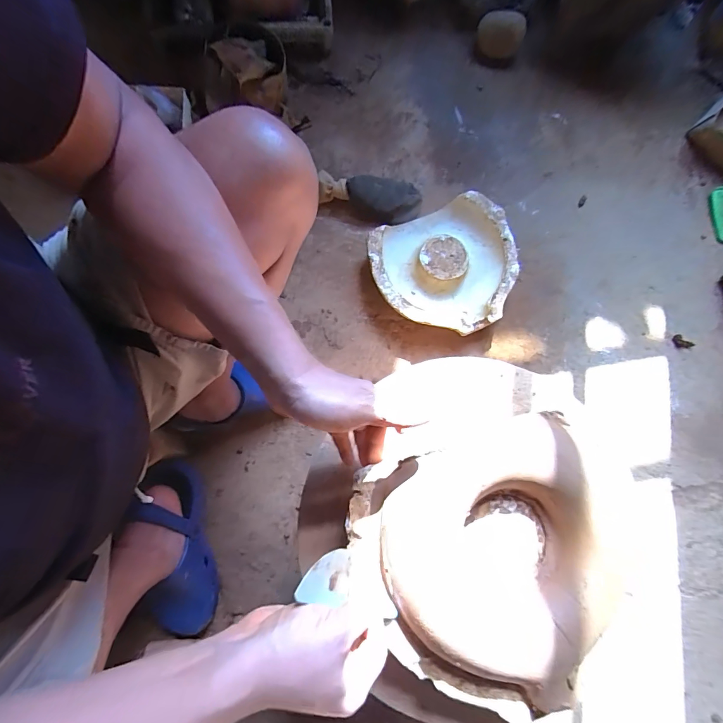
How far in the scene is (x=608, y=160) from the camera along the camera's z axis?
2.824 ft

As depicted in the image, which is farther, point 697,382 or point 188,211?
point 697,382

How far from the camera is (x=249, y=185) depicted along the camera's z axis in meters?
0.34

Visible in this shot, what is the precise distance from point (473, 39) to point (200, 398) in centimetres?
106.0

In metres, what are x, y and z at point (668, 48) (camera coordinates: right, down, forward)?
(0.729, -0.741, 0.911)

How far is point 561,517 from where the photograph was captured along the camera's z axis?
0.36 metres

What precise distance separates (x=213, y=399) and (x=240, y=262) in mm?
378

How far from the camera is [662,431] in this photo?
757 millimetres

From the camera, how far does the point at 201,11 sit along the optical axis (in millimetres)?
756

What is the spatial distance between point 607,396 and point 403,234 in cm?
52.5

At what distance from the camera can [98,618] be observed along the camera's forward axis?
1.409ft

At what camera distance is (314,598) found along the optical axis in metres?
0.30

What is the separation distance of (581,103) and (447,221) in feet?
1.46

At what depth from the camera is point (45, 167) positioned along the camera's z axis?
27.9cm

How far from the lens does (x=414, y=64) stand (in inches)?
38.17

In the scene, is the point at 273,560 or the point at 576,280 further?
the point at 576,280

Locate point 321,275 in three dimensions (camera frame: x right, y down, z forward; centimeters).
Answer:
(-8.3, -17.8, 79.3)

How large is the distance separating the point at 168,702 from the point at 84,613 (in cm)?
24.4

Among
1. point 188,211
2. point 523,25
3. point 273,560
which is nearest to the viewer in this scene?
point 188,211

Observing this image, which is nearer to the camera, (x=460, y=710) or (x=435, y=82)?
(x=460, y=710)

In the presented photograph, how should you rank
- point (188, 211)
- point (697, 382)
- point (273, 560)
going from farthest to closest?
point (697, 382) → point (273, 560) → point (188, 211)

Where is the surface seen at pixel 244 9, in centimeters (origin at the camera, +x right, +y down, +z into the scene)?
(-24.5, -74.0, 81.7)

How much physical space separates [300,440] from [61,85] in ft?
1.94
